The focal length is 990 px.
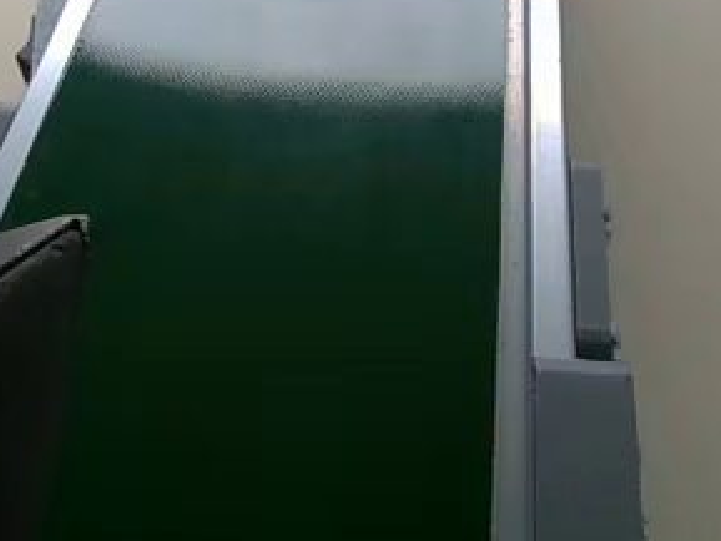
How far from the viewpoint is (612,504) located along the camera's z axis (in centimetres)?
12.0

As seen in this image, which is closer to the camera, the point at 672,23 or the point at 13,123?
the point at 13,123

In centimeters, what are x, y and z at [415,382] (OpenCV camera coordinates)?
(0.8, 1.5, 13.8)

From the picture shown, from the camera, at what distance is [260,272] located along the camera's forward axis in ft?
0.498

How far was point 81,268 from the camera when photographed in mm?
103

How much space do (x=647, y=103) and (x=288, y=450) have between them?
148 mm

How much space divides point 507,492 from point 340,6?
0.319ft

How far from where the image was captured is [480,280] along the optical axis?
14.6 cm

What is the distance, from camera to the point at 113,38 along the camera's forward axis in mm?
177

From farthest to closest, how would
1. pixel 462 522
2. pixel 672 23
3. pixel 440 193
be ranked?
pixel 672 23 → pixel 440 193 → pixel 462 522

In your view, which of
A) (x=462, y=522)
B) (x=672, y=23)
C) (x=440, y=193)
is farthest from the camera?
(x=672, y=23)

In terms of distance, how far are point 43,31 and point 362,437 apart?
0.112m

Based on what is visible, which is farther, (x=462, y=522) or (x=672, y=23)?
(x=672, y=23)

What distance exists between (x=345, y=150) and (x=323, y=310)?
0.102 ft

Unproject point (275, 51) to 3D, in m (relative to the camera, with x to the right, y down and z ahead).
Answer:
(-0.015, -0.040, 0.176)

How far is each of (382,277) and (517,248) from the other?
0.021 metres

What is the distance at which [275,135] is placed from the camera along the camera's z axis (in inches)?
6.58

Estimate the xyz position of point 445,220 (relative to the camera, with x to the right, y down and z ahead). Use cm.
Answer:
(1.3, -0.8, 15.4)

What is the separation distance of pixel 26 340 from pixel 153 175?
84 millimetres

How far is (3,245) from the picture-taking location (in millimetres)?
89

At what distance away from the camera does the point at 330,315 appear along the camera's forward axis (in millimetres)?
146

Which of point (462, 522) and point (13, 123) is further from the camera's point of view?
point (13, 123)

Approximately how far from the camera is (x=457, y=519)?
5.00 inches
